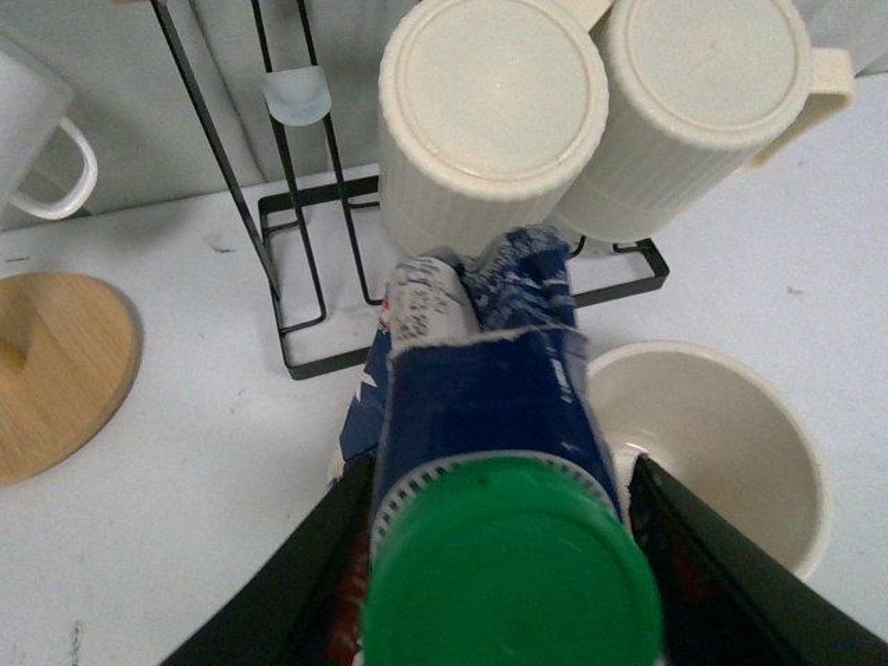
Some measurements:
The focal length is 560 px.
Prompt: I need to point straight at the small white mug at (36,138). How much left/right, how much up/down?
A: left: 6.5 inches and up: 1.2 inches B: left: 6.5 inches and down: 1.2 inches C: right: 6.5 inches and up: 1.2 inches D: right: 6.5 inches and down: 1.2 inches
Response: A: left: 6.5 inches and up: 1.2 inches

Prompt: What's the camera depth reading for the wooden coaster at (57,369)?
A: 5.8 inches B: 1.5 inches C: 11.2 inches D: 3.0 inches
Response: C: 11.2 inches

Prompt: In this wrist-cam shot, is the wooden coaster at (57,369) on the left or the right side of the fingers?
A: right B: left
Response: B: left

Prompt: Estimate how far from the lens the small white mug at (36,138) is.
A: 18.2 inches B: 8.3 inches C: 3.8 inches
Response: B: 8.3 inches

